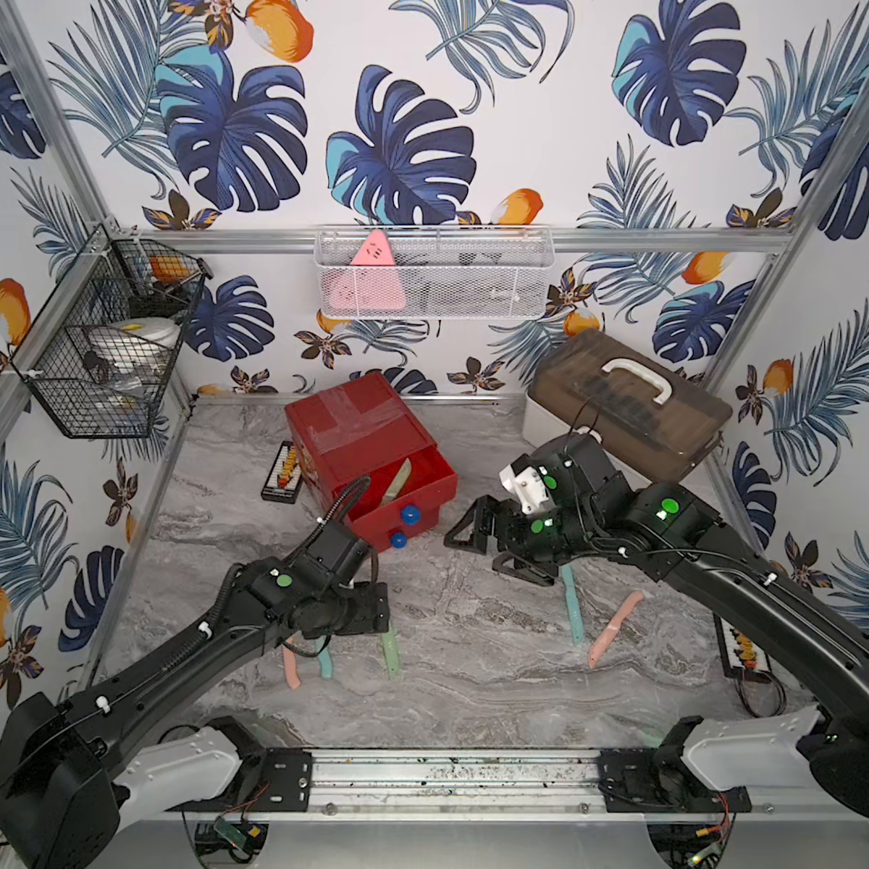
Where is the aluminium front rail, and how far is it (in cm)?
(347, 783), 77.3 cm
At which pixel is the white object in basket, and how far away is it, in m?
(142, 347), 0.820 m
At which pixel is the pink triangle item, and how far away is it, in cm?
(372, 282), 89.0 cm
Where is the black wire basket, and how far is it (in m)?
(101, 355), 0.833 m
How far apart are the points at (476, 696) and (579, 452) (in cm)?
49.2
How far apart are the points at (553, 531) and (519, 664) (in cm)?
38.1
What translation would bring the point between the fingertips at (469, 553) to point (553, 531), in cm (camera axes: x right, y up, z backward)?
7.9, 4.3, 11.4
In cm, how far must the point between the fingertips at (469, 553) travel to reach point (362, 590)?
15.3
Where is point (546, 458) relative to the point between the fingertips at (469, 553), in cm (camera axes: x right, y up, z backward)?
6.1, 12.2, 15.7
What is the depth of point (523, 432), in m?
1.15
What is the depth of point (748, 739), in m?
0.56
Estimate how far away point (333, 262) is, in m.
0.96
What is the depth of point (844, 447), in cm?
85.2
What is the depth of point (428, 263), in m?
1.04
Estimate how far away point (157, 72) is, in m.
0.77
